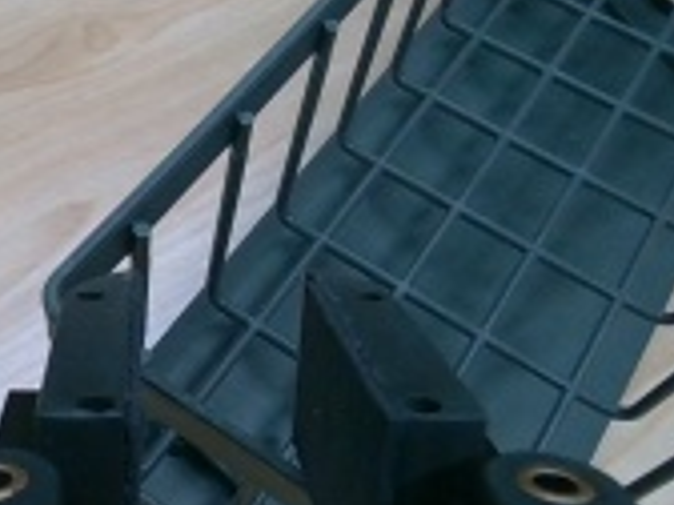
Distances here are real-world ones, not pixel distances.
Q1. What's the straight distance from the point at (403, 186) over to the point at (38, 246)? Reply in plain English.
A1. 3.9 inches

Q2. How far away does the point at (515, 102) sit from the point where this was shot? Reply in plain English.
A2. Its depth is about 10.1 inches.

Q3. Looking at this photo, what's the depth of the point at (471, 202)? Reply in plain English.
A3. I'd say 9.3 inches.

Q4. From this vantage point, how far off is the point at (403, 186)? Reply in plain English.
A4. Maybe 8.8 inches.

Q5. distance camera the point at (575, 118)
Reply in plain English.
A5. Approximately 10.2 inches.

